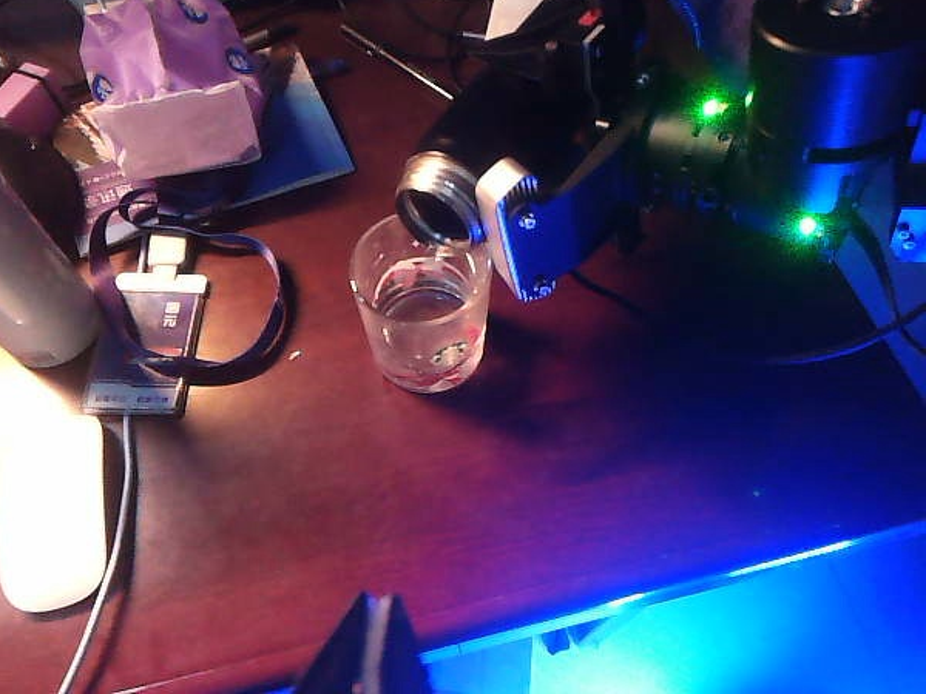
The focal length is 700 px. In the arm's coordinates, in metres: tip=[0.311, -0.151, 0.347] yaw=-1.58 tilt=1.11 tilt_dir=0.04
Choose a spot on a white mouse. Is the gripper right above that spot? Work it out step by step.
White mouse: at (50, 492)
Spot straight below the gripper: below the picture
Error right in the picture ≈ -0.242 m
Error up in the picture ≈ 0.123 m
Picture right, in the arm's axes = (cos(yaw), sin(yaw)) = (cos(-1.58), sin(-1.58)) = (-0.009, -1.000)
Picture up, in the arm's axes = (-sin(yaw), cos(yaw)) = (1.000, -0.009)
Move = error right · picture right + error up · picture up = -0.242 · (-0.009, -1.000) + 0.123 · (1.000, -0.009) = (0.125, 0.241) m
Goal = tip + move = (0.311, -0.151) + (0.125, 0.241) = (0.436, 0.090) m
Length of the move = √(0.125² + 0.241²) = 0.271 m
Lined up (within 0.02 m)? 0.271 ≥ 0.02, so no
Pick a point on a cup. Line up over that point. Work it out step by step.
Cup: at (423, 293)
Spot straight below the gripper: below the picture
Error right in the picture ≈ -0.029 m
Error up in the picture ≈ 0.244 m
Picture right, in the arm's axes = (cos(yaw), sin(yaw)) = (cos(-1.58), sin(-1.58)) = (-0.009, -1.000)
Picture up, in the arm's axes = (-sin(yaw), cos(yaw)) = (1.000, -0.009)
Move = error right · picture right + error up · picture up = -0.029 · (-0.009, -1.000) + 0.244 · (1.000, -0.009) = (0.244, 0.027) m
Goal = tip + move = (0.311, -0.151) + (0.244, 0.027) = (0.555, -0.124) m
Length of the move = √(0.244² + 0.027²) = 0.245 m
Lined up already (within 0.02 m)? 0.245 ≥ 0.02, so no
